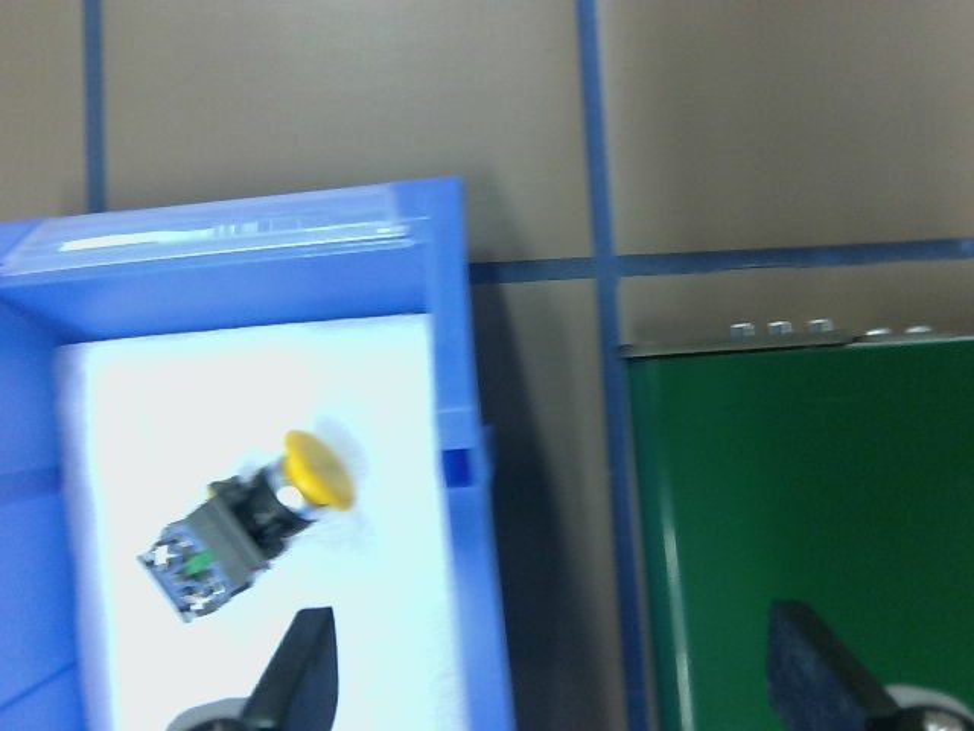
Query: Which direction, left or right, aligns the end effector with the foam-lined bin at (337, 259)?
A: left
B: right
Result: A
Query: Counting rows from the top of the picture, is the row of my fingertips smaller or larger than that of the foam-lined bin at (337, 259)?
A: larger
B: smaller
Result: A
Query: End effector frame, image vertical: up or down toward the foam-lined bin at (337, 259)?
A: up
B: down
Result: A
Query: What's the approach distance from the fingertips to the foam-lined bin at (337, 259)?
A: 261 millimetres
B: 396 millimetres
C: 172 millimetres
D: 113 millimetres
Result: D
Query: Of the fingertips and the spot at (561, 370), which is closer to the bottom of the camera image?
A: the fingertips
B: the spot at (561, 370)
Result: A
